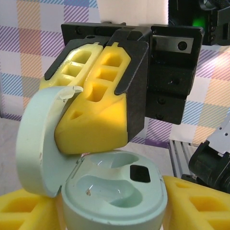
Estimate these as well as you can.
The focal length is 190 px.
In the actual world, the pale green charging case seen at <115, 192> is how far from point <33, 119>?

About 3.8 centimeters

How far is point <171, 159> from where the picture was taken?

About 61.4 centimeters

From this vantage point, how far off is point <33, 119>?

About 6.3 centimeters

I'm trying to figure out if point <112, 185> or point <215, 52> is closer to the camera. Which?

Point <112, 185>

What's the straight distance from point <112, 185> over to point <170, 10>?

About 20.4 centimeters

Estimate depth: the pale green charging case seen at <115, 192>.

About 6.5 centimeters

Any idea how far point <104, 113> is from point <171, 159>?

About 58.1 centimeters

Can you tell how far point <170, 10> is from the camera?

About 20.4 centimeters

